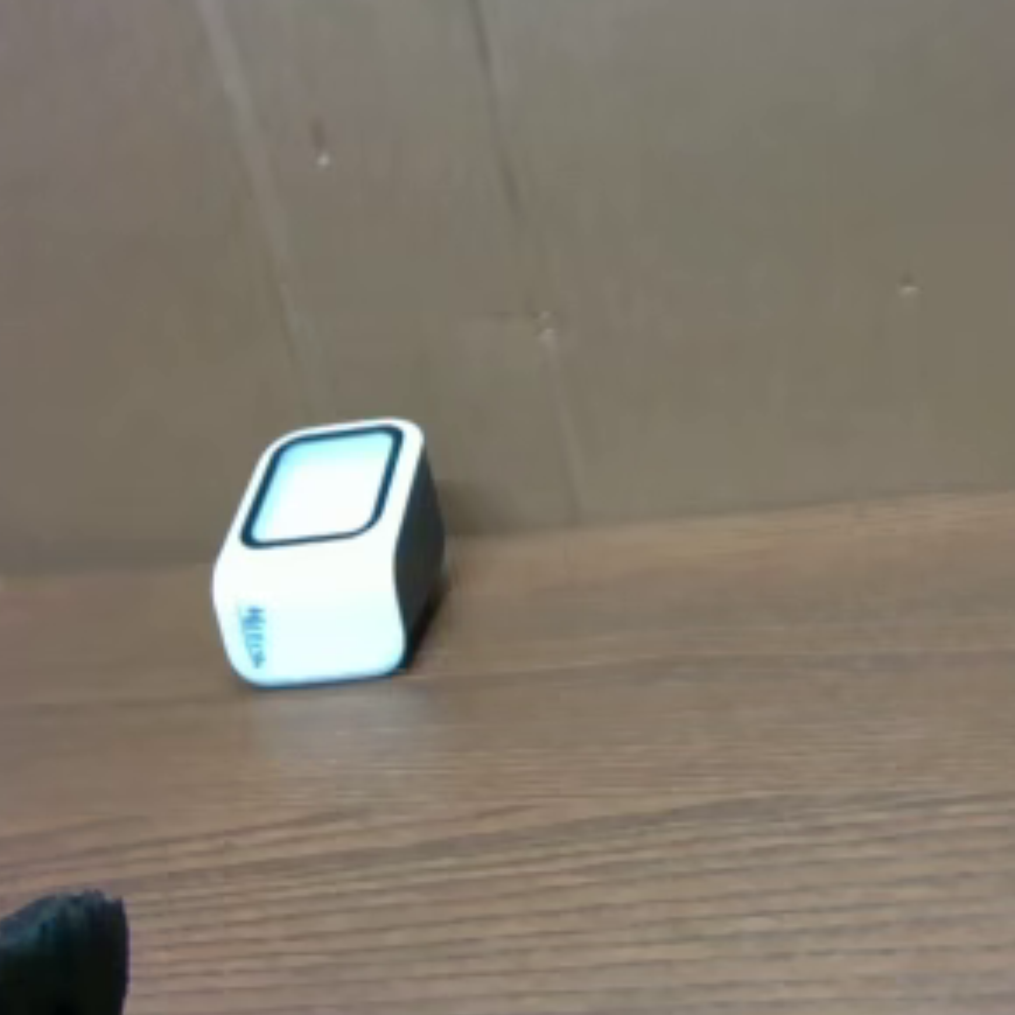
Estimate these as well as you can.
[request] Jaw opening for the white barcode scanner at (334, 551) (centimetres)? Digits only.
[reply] 11.4
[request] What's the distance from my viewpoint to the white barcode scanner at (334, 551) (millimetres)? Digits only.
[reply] 524
